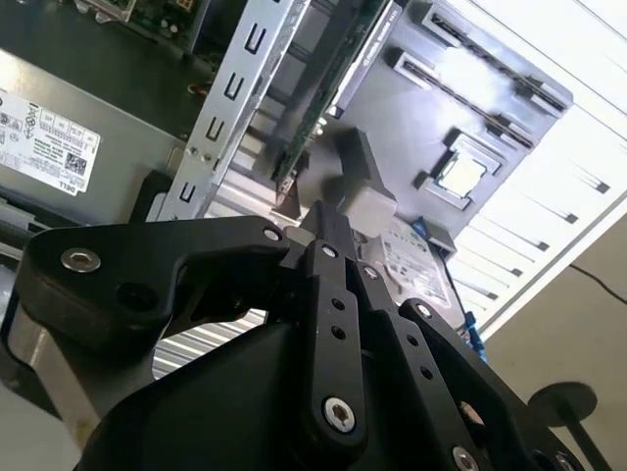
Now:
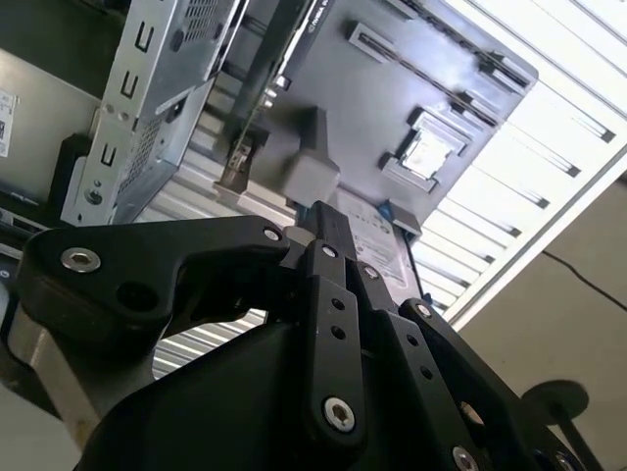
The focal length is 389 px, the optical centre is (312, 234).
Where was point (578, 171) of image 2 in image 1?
[607, 187]
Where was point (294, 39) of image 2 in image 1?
[349, 72]
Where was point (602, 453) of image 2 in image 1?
[611, 455]
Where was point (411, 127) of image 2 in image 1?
[448, 148]
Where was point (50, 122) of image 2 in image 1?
[129, 159]
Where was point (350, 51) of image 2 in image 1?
[394, 78]
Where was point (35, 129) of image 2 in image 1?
[115, 166]
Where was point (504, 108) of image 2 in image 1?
[538, 129]
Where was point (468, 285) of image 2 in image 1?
[496, 297]
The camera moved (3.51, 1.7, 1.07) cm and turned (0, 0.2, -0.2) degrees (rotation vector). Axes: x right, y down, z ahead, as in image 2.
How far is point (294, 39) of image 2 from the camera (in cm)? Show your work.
Match in image 1: (349, 72)
Lens distortion: small
With the camera's turn undone = (349, 72) rotated by (0, -0.2, 0.2) degrees = (348, 72)
Shift in x = 348 - 294 = 54 px
Pixels from centre = 348 - 312 = 36 px
Depth = (focal length * move right - pixels from centre * move ahead) / shift = (389 * 3.51 - 36 * 1.07) / 54 = (1365.39 - 38.52) / 54 = 1326.87 / 54 = 24.6 cm
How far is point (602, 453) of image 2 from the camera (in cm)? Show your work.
Match in image 1: (611, 455)
Lens distortion: small
With the camera's turn undone = (611, 455) rotated by (0, -0.2, 0.2) degrees = (608, 455)
Shift in x = 608 - 602 = 6 px, too small to triangulate
Depth ~ 205.3 cm
